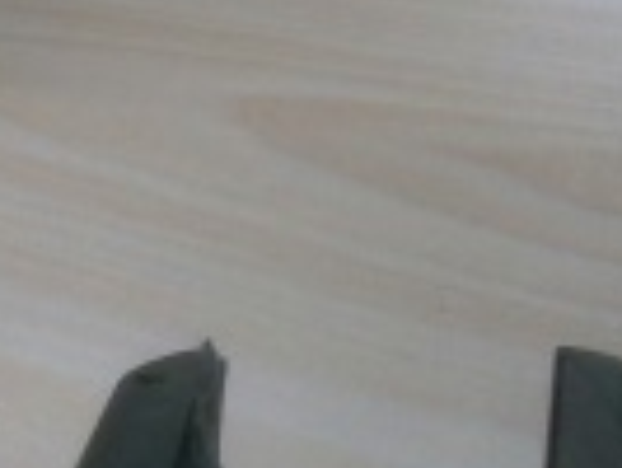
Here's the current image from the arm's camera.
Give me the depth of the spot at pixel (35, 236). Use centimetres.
~20.0 centimetres
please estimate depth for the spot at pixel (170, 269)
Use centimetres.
~18.9 centimetres
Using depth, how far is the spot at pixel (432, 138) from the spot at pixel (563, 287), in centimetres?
~4.1 centimetres
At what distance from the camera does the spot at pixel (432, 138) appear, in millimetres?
~195 millimetres
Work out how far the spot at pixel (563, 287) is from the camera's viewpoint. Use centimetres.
~17.2 centimetres
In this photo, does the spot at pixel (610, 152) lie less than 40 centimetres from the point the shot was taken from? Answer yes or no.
yes
